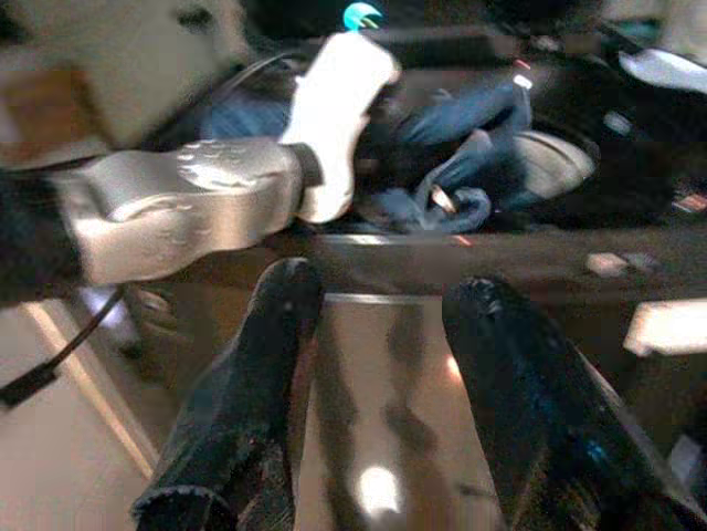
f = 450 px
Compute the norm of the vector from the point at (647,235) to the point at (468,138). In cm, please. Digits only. 15.5
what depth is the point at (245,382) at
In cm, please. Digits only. 6.3
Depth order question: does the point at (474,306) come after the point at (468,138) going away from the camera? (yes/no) No.
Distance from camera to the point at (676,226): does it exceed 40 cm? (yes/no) No.
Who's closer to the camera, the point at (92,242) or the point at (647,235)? point at (92,242)
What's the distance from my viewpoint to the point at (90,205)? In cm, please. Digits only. 20.7
